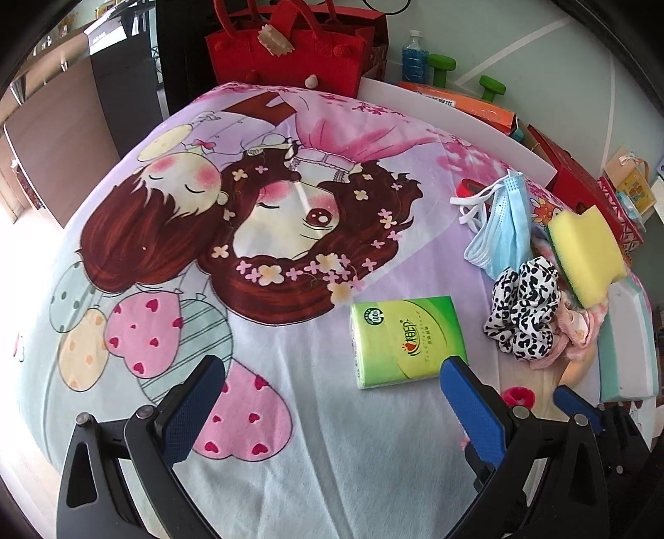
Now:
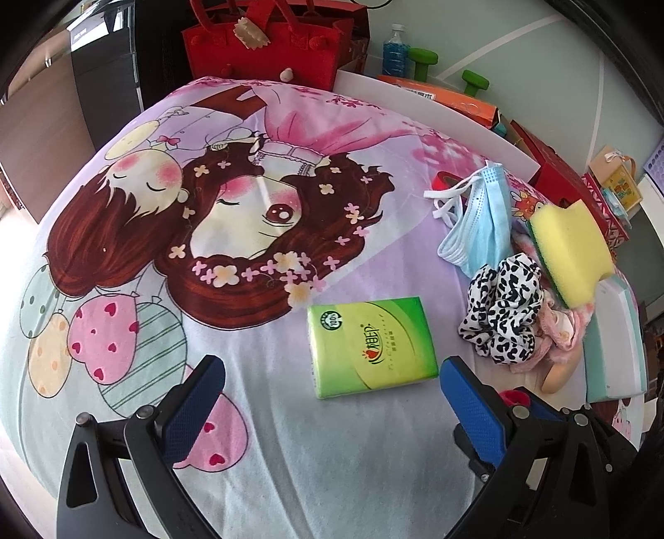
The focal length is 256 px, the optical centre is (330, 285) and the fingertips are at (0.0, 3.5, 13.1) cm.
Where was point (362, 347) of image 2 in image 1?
[402, 340]
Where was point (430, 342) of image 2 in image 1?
[461, 337]
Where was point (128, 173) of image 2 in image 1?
[165, 174]
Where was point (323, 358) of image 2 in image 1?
[366, 350]
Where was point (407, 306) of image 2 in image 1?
[440, 304]
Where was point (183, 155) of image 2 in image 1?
[220, 159]
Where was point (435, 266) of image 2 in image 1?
[462, 269]
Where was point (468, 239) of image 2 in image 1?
[492, 243]
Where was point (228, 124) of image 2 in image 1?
[261, 130]
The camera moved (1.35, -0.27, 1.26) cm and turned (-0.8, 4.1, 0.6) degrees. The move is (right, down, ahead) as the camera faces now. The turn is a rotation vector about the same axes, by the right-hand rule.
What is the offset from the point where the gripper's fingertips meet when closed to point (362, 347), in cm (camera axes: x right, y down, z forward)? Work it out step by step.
In image 1: (402, 340)
Lens distortion: too large to triangulate
Depth by eye ≈ 12.0 cm
Right of the camera = (x − centre x) × depth / focal length = (362 − 330) × 12.0 / 256 = 1.5 cm
Down from the camera = (y − centre y) × depth / focal length = (347 − 285) × 12.0 / 256 = 2.9 cm
Offset = (right, down, depth) − fingertips = (1.5, 2.9, 12.0) − (0.0, 3.5, 13.1) = (1.5, -0.6, -1.1) cm
Between the fingers? yes
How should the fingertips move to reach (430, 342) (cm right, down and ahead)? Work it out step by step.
In image 1: (461, 337)
Lens distortion: too large to triangulate
Depth by eye ≈ 12.4 cm
Right of the camera ≈ 5.2 cm
Down from the camera ≈ 3.0 cm
Offset = (right, down, depth) − fingertips = (5.2, 3.0, 12.4) − (0.0, 3.5, 13.1) = (5.2, -0.5, -0.7) cm
Between the fingers? no
